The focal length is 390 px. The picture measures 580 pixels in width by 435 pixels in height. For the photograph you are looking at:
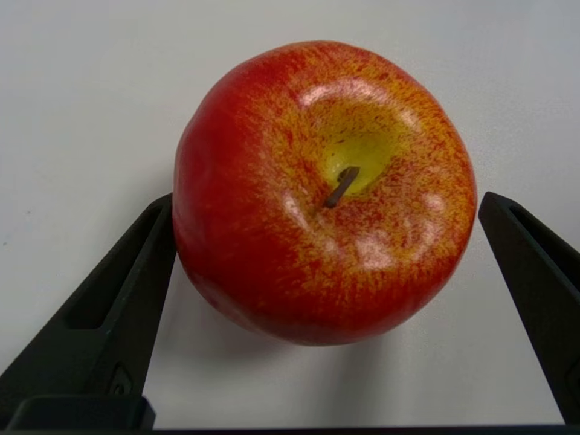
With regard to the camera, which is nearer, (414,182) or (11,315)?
(414,182)

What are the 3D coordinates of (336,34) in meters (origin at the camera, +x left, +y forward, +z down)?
(-0.020, 0.172, -0.081)

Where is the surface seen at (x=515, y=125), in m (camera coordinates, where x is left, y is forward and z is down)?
(-0.106, 0.178, -0.043)

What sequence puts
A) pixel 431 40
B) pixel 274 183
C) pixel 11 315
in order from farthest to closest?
pixel 431 40
pixel 11 315
pixel 274 183

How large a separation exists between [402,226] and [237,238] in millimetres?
34

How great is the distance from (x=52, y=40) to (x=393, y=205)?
0.469 ft

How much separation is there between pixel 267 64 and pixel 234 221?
3.5 cm

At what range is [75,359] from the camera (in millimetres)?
68

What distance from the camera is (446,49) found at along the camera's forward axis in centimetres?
18.0

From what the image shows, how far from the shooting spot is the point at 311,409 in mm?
135

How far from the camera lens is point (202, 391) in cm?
13.0

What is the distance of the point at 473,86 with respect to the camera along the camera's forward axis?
0.178m

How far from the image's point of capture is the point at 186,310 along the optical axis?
135mm

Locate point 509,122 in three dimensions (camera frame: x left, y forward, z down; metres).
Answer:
(-0.103, 0.177, -0.044)

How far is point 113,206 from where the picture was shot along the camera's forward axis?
0.139m

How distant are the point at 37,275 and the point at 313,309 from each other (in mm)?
102

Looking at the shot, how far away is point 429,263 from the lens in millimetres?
79

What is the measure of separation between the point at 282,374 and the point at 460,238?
0.083 metres

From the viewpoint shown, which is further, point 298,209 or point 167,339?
point 167,339

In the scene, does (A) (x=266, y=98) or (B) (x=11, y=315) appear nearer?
(A) (x=266, y=98)

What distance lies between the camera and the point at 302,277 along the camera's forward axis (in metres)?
0.075

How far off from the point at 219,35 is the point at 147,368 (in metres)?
0.130

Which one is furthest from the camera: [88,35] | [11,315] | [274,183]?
[88,35]
